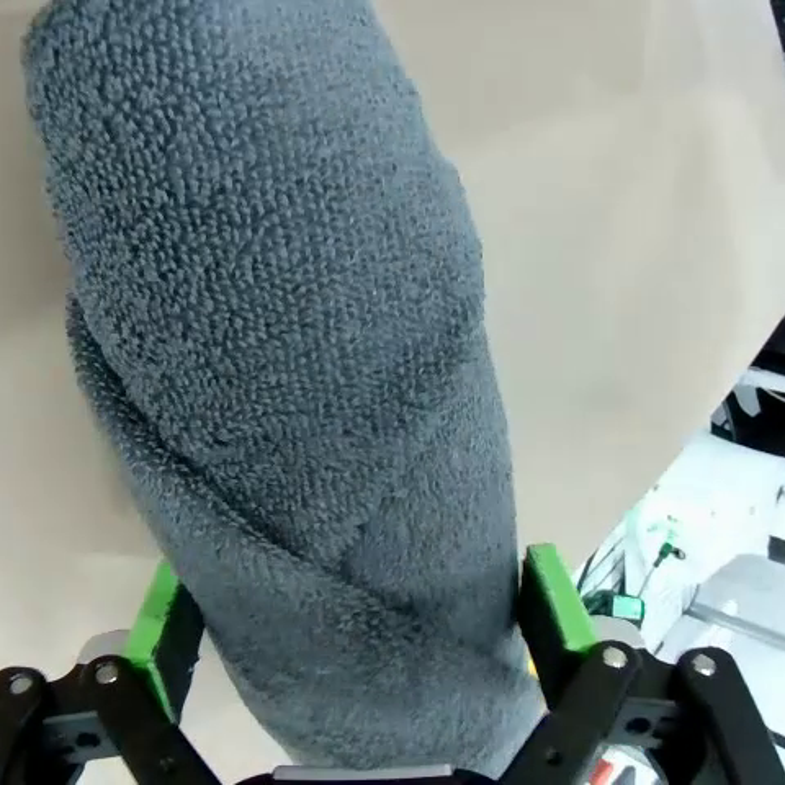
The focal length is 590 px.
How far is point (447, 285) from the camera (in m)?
0.105
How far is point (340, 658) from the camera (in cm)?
11.4
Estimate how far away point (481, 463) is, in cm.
11.7
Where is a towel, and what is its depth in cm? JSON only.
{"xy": [272, 329], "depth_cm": 9.2}
